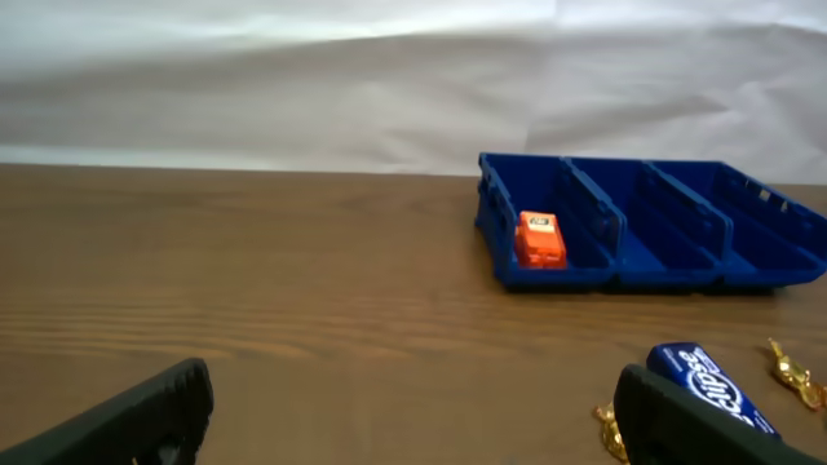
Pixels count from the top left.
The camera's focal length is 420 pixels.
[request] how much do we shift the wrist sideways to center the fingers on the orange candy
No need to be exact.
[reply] 108 millimetres to the right
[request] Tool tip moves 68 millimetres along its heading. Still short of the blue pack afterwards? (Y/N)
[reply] Y
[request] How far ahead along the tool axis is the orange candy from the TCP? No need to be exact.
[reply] about 284 millimetres
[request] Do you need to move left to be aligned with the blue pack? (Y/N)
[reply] N
